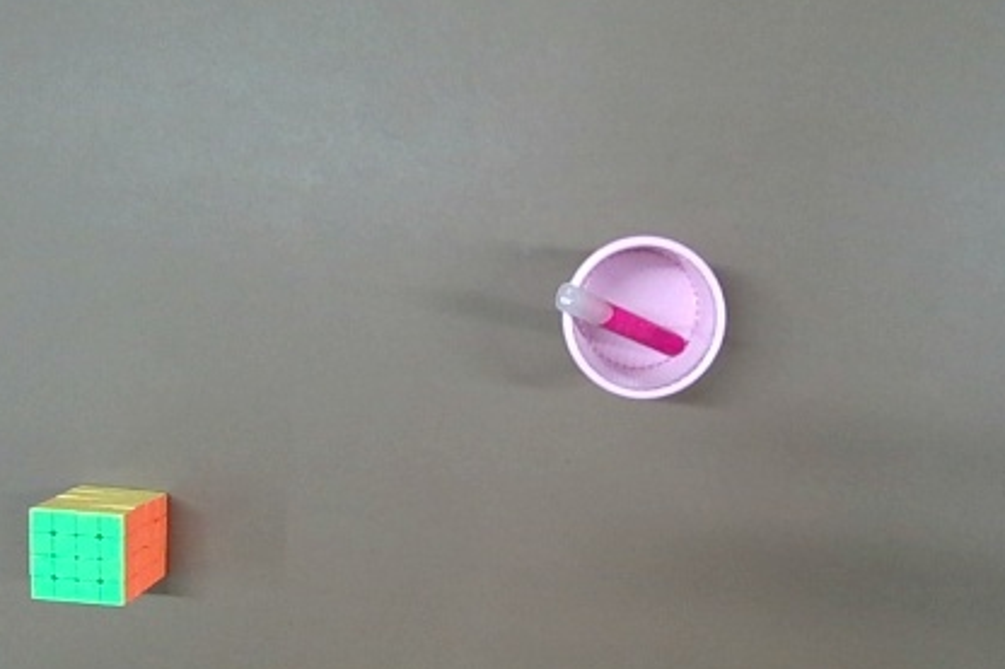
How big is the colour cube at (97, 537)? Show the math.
Physical span ≈ 7.6 cm
Edge pixels: (95, 602), (99, 486)
Span in the image = √((99 − 95)² + (602 − 486)²) = 116 px
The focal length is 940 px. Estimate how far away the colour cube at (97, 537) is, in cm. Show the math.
Depth = focal length × physical span / span in the image = 940 × 7.6 / 116 = 61.6 cm
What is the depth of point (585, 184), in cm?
60.3
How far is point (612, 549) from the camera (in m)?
0.638
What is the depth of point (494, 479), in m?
0.631
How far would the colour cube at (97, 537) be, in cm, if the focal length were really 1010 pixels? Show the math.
Depth = focal length × physical span / span in the image = 1010 × 7.6 / 116 = 66.2 cm
